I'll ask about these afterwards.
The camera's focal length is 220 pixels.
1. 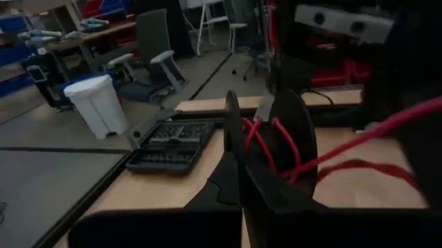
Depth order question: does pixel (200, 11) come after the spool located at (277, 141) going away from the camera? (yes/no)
Yes
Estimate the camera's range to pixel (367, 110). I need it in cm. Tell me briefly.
About 45.7 centimeters from the camera.
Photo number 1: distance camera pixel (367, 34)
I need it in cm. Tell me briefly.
Depth: 11.7 centimeters.
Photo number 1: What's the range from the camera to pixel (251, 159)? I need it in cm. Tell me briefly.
Around 9.8 centimeters.
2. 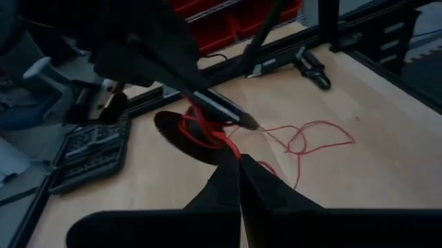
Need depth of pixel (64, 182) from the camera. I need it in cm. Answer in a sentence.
Its depth is about 47.1 centimeters.
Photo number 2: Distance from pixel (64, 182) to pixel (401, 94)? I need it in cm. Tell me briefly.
Looks like 67.4 centimeters.
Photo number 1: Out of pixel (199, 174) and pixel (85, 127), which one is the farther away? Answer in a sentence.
I think pixel (85, 127).
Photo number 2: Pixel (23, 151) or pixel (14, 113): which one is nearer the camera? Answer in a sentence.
Pixel (14, 113) sits closer.
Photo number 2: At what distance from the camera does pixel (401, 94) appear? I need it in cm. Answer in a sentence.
It's about 38.1 centimeters away.
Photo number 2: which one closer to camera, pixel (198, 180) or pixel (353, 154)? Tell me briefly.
Going with pixel (353, 154).
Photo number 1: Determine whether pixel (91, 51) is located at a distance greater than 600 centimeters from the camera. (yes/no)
No
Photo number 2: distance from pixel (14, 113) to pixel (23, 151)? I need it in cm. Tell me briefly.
~83.3 centimeters
